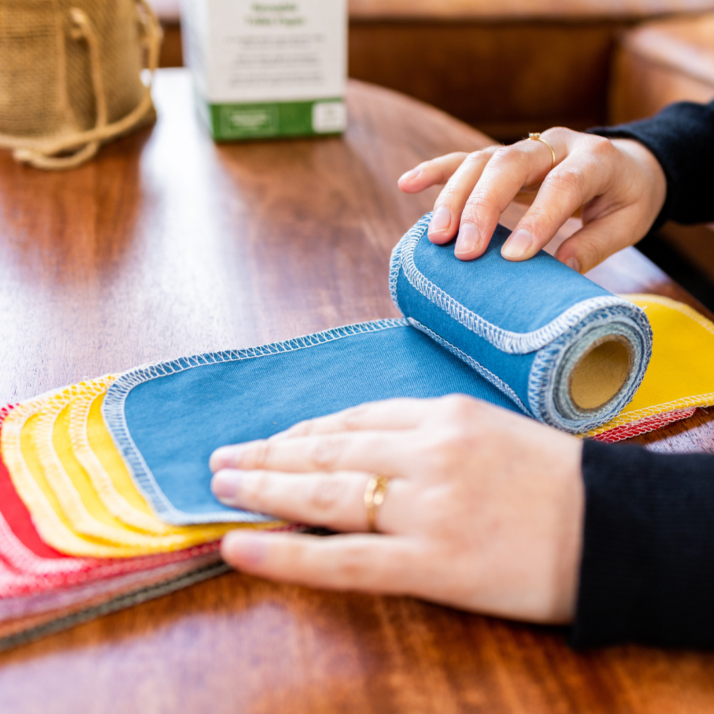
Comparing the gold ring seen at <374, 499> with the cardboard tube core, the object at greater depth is the cardboard tube core.
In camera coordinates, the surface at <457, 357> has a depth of 0.486 m.
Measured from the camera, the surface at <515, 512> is 0.376 m away.
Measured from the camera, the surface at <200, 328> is 0.519 m away.
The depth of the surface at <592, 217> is 0.567 m.
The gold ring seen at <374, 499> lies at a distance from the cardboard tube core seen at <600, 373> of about 0.129 m.
